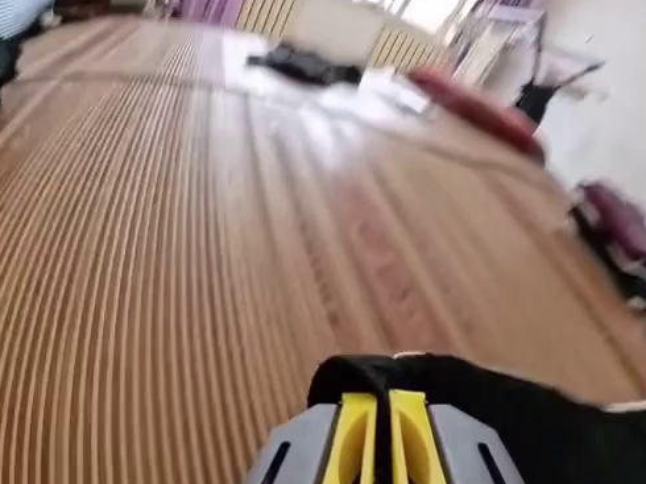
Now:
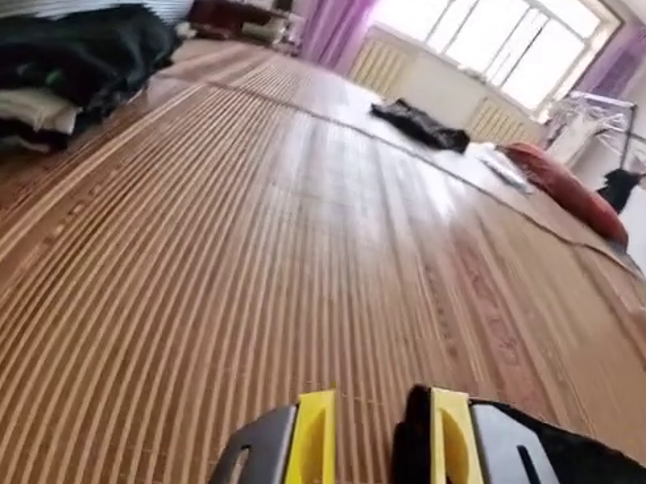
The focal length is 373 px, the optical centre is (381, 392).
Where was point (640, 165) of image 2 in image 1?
[554, 75]
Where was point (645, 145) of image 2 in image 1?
[558, 55]
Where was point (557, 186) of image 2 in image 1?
[463, 107]
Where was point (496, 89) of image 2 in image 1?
[395, 16]
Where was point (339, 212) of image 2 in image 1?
[202, 191]
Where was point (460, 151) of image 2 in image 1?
[352, 85]
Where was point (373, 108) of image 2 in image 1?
[250, 60]
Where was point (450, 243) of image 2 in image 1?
[332, 194]
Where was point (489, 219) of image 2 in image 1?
[381, 157]
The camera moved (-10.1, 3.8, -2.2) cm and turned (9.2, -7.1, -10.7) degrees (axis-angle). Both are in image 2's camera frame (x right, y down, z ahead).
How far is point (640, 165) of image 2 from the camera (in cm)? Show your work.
Same point in image 1: (554, 75)
Lens distortion: too large to triangulate
Depth ~ 314.3 cm
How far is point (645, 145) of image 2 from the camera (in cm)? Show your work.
Same point in image 1: (558, 55)
Lens distortion: too large to triangulate
Depth ~ 329.7 cm
